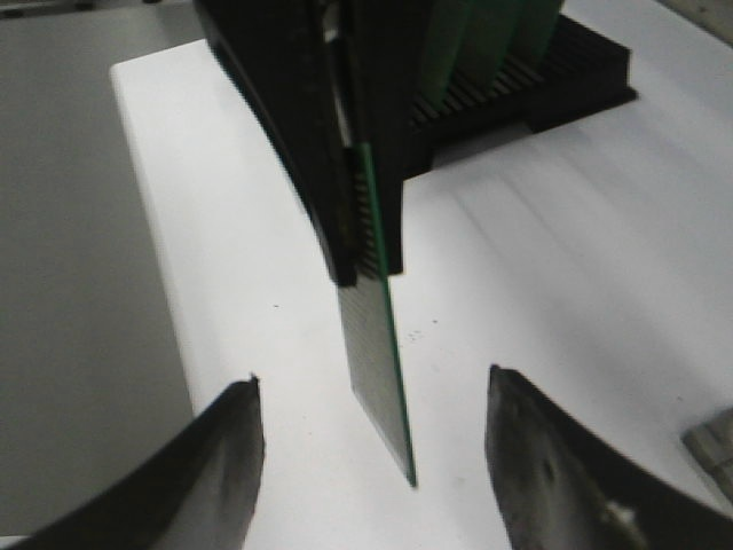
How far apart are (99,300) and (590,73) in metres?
0.371

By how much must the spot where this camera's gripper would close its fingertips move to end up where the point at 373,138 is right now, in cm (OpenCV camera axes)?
(0.0, -6.0, 1.3)

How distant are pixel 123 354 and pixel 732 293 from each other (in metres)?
0.353

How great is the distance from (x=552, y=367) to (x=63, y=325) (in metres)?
0.287

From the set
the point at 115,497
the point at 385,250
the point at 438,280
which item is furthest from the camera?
the point at 438,280

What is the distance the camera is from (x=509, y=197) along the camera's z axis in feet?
1.270

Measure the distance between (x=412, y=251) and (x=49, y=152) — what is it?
303 mm

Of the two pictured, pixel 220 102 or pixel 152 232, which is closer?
pixel 152 232

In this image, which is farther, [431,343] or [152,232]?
[152,232]

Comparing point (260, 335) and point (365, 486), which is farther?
point (260, 335)

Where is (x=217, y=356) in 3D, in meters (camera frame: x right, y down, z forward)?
(-0.084, 0.054, 0.324)

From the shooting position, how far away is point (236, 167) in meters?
0.425

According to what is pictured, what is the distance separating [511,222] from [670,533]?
322 mm

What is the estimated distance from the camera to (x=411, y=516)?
0.265m

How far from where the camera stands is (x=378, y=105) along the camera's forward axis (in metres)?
0.128

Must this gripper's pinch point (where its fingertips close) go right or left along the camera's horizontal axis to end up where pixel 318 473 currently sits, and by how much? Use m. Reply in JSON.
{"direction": "left", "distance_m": 0.025}

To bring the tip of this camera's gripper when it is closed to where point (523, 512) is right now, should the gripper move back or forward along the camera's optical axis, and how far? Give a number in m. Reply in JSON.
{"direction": "back", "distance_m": 0.022}

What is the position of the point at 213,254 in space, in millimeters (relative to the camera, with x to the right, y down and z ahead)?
(-99, -5, 373)

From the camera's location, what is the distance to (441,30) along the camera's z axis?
38.8 cm

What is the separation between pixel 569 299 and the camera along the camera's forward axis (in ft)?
1.092

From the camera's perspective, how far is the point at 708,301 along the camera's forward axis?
32.5 centimetres

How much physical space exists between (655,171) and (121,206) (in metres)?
0.375

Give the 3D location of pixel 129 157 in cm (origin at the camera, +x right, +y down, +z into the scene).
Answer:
(-18.1, -8.1, 44.1)

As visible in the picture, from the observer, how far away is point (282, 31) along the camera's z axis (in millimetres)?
117

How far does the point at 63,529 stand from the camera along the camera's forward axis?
67mm

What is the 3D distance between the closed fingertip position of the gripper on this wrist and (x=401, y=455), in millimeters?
60

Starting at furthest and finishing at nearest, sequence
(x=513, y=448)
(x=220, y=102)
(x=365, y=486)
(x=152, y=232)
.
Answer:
(x=220, y=102) > (x=152, y=232) > (x=365, y=486) > (x=513, y=448)
